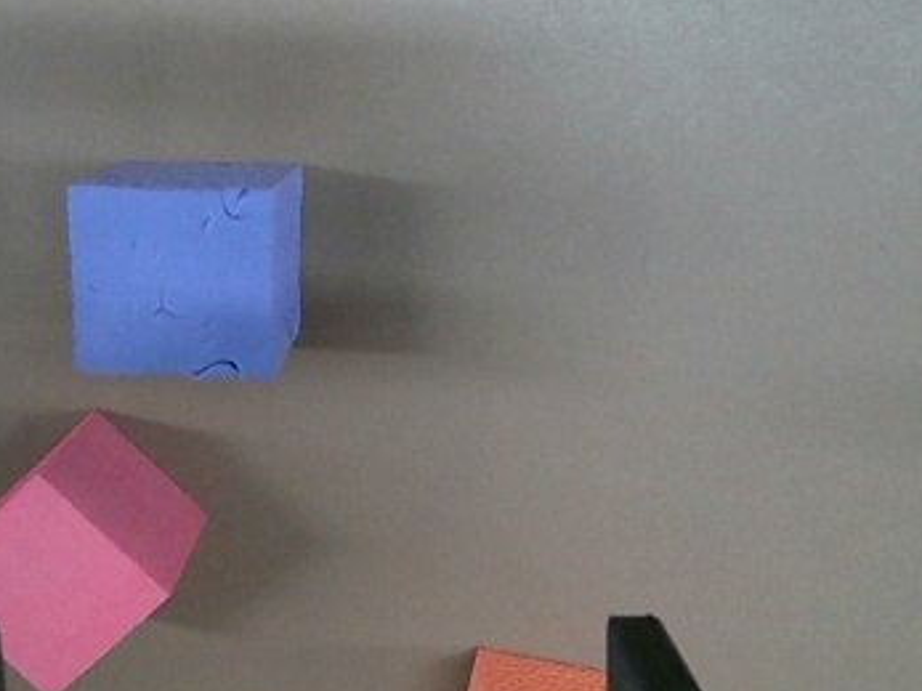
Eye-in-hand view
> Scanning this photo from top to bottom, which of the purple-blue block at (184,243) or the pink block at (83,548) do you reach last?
the pink block
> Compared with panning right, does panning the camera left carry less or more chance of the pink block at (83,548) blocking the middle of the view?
more
